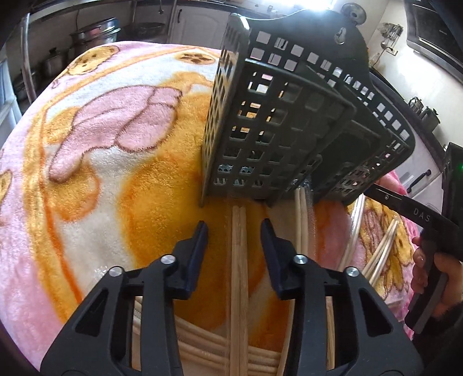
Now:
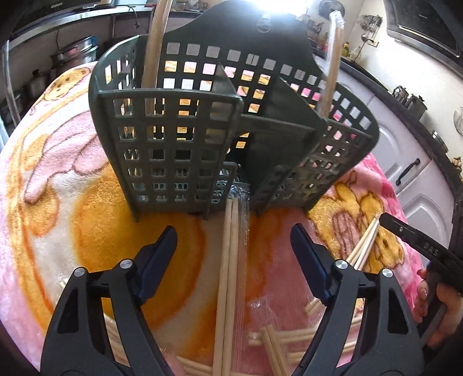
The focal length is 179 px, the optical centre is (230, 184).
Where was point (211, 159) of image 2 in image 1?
[306, 149]
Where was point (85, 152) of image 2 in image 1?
[130, 128]
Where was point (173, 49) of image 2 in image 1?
[263, 39]
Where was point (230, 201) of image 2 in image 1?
[298, 190]
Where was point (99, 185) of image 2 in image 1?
[153, 165]
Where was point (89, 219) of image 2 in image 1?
[143, 202]
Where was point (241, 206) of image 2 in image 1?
[307, 196]
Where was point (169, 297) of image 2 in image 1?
[240, 285]
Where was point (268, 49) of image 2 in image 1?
[339, 59]
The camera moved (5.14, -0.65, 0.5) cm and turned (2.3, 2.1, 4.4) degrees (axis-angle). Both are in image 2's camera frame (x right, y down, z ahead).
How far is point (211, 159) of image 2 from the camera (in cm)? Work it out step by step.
In image 1: (306, 149)
Lens distortion: too large to triangulate
Depth by eye ≈ 9.9 cm
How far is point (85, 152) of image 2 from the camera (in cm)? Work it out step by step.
In image 1: (130, 128)
Lens distortion: too large to triangulate
Depth by eye ≈ 14.9 cm
